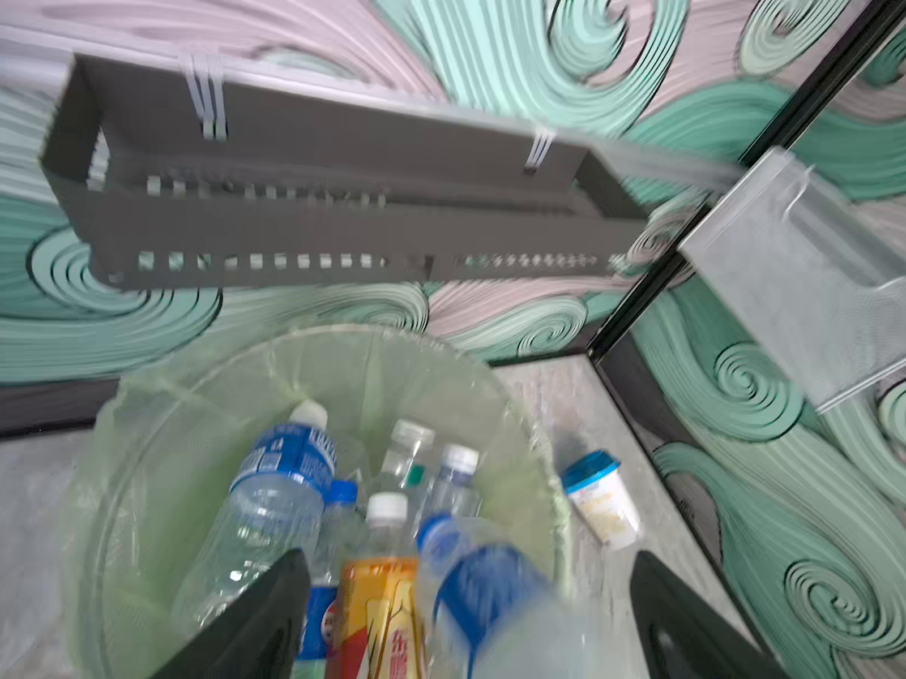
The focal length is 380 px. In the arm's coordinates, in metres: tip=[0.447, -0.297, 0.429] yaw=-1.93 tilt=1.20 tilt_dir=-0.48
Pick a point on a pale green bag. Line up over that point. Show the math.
Pale green bag: at (191, 408)
Going straight down, the gripper lands at: (372, 650)
Gap right in the image ≈ -0.132 m
Gap up in the image ≈ 0.107 m
Image right, in the arm's axes = (cos(yaw), sin(yaw)) = (cos(-1.93), sin(-1.93)) = (-0.352, -0.936)
Image up, in the arm's axes = (-sin(yaw), cos(yaw)) = (0.936, -0.352)
Move = gap right · image right + gap up · image up = -0.132 · (-0.352, -0.936) + 0.107 · (0.936, -0.352) = (0.147, 0.086) m
New position = tip + move = (0.447, -0.297) + (0.147, 0.086) = (0.594, -0.211) m
Length of the move = √(0.147² + 0.086²) = 0.170 m
Lined up to begin with (within 0.02 m)? 0.170 ≥ 0.02, so no
